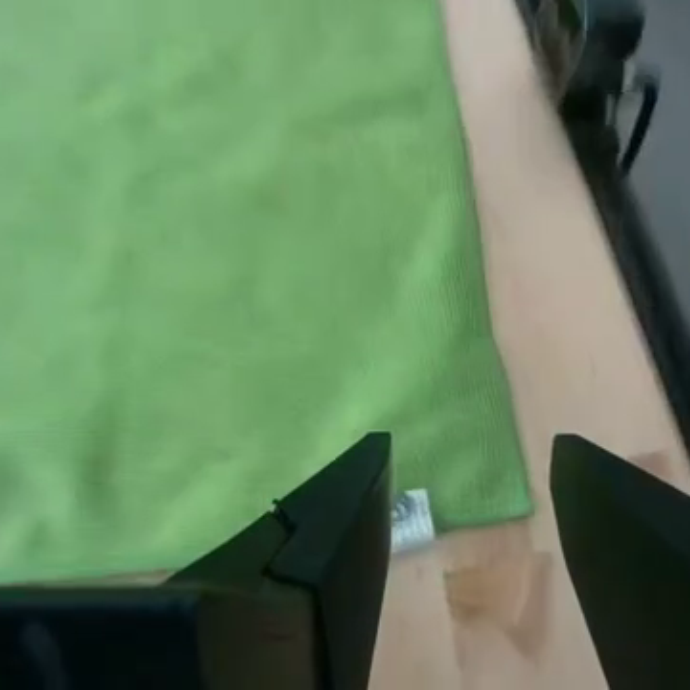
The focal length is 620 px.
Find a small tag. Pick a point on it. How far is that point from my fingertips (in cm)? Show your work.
Where the fingertips would meet: pixel (474, 459), depth: about 11.0 cm
Small tag: pixel (411, 518), depth: about 21.5 cm
Ahead = object depth - fingertip depth = 21.5 - 11.0 = 10.5 cm
Right of the fingertips: about -1.2 cm
Down from the fingertips: about 3.9 cm
Straight-line distance = sqrt(ahead^2 + right^2 + down^2) = sqrt(10.5^2 + (-1.2)^2 + 3.9^2) = 11.3 cm
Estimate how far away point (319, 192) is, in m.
0.27
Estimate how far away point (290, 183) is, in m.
0.28
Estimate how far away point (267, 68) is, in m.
0.30
